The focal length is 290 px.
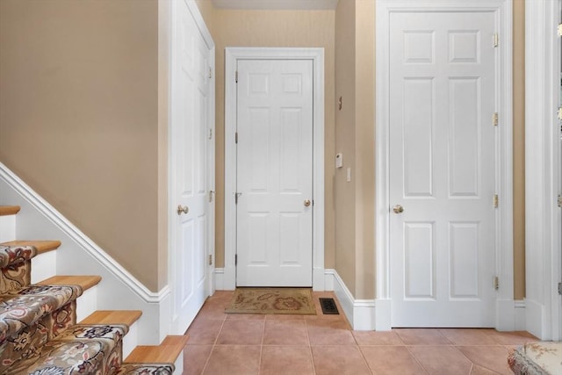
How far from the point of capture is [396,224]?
6.98 feet

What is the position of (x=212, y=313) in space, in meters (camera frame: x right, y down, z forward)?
(-0.55, 1.03, 2.38)

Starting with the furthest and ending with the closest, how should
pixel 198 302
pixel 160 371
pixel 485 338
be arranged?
1. pixel 198 302
2. pixel 485 338
3. pixel 160 371

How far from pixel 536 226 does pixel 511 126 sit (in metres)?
0.73

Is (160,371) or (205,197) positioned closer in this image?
(160,371)

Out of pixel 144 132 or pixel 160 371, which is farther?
pixel 144 132

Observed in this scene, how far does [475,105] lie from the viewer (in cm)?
215

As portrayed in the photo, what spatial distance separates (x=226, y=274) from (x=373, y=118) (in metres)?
1.99

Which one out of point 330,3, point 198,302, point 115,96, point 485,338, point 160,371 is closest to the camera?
point 160,371

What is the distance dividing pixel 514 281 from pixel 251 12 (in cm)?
326

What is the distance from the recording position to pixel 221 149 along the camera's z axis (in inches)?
116

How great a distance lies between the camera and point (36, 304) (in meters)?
1.14

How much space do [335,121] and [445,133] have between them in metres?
1.04

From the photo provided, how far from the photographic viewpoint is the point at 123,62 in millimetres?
1578

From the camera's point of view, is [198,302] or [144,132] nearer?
[144,132]

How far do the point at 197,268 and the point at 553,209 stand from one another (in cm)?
260

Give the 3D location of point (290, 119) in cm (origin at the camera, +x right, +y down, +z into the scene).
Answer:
(9, -68, 296)

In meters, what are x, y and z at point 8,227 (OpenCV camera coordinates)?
(-1.40, 0.20, 1.51)

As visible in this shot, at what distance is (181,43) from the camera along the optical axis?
1.98 m

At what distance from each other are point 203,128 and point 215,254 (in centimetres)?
125

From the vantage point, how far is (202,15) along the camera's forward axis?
251cm

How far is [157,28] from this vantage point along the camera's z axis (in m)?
1.58

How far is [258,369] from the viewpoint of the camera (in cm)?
165
